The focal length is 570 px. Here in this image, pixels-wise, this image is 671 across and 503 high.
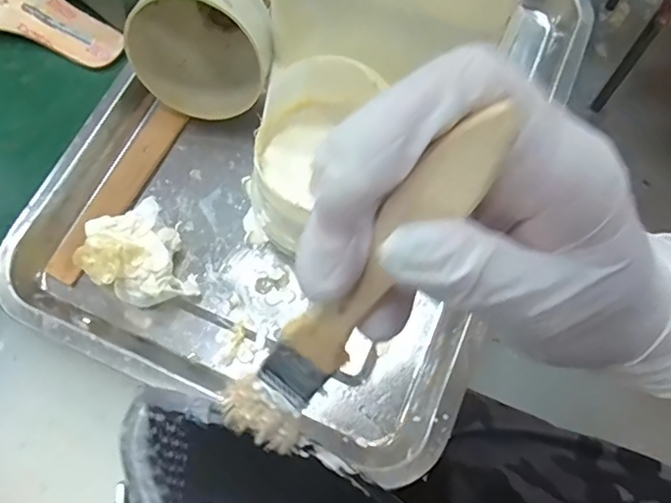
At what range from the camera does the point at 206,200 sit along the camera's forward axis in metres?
0.380

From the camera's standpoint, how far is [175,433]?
0.659ft

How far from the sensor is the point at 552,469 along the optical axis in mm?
437

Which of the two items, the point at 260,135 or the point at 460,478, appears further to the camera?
the point at 460,478

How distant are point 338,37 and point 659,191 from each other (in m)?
1.142

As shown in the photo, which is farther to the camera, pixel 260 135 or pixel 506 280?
pixel 260 135

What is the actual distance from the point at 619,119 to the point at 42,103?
46.59 inches

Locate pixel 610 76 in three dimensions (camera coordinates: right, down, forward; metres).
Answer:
(0.584, -0.373, 1.250)

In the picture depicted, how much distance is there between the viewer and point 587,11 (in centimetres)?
42.6

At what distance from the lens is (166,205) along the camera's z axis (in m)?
0.374

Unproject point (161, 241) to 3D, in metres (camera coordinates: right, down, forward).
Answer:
(-0.107, -0.006, 0.340)

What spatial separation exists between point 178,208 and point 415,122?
10.79 inches

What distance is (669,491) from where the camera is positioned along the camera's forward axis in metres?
0.435

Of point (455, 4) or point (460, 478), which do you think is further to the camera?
point (460, 478)

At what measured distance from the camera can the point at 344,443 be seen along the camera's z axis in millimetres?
319

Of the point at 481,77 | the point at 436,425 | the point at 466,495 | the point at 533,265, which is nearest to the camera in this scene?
the point at 481,77

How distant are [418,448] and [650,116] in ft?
3.943

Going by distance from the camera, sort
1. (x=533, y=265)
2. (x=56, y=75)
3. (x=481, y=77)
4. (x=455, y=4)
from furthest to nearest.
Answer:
1. (x=56, y=75)
2. (x=455, y=4)
3. (x=533, y=265)
4. (x=481, y=77)

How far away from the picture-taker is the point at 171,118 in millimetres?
393

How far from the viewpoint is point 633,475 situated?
1.445 ft

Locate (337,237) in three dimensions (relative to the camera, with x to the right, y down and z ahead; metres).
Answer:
(0.000, -0.004, 0.154)

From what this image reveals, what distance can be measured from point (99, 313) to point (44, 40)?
27.9cm

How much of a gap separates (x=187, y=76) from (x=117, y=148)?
7.2 centimetres
